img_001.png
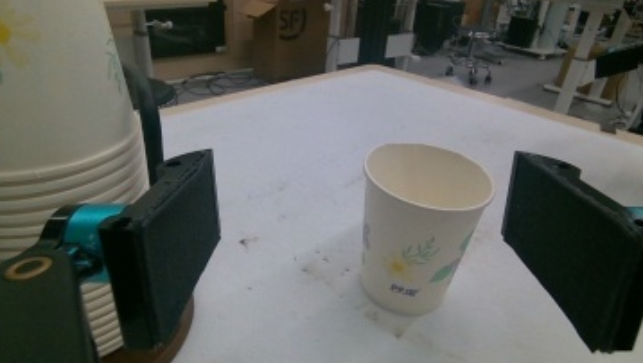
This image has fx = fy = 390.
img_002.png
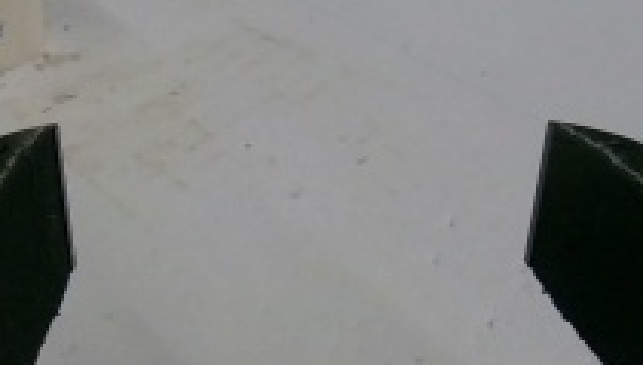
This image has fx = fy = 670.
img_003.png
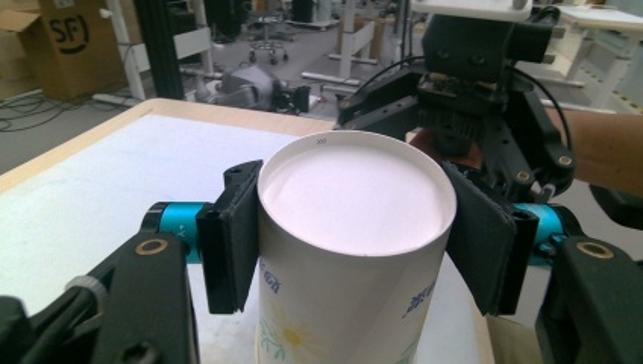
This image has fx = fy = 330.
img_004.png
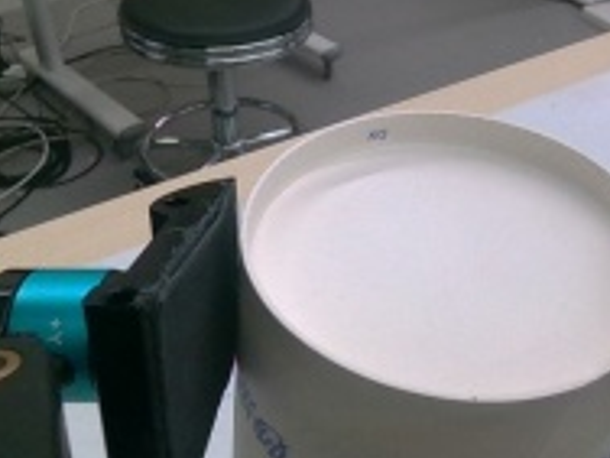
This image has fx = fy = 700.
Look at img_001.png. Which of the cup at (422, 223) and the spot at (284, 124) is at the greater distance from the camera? The spot at (284, 124), it's more distant.
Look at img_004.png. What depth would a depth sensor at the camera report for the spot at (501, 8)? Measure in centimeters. The camera is 212.1cm from the spot at (501, 8).
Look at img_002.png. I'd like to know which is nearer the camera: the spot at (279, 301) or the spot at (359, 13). The spot at (279, 301) is in front.
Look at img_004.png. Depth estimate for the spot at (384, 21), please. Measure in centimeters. 205.7cm or so.
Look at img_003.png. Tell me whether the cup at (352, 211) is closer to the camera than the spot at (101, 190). Yes.
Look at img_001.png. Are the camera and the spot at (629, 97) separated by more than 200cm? Yes.
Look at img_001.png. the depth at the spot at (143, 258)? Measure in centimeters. 6.8cm or so.
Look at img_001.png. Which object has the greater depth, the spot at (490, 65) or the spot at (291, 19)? The spot at (490, 65), it's more distant.
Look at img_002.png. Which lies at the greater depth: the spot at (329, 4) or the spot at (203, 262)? The spot at (329, 4).
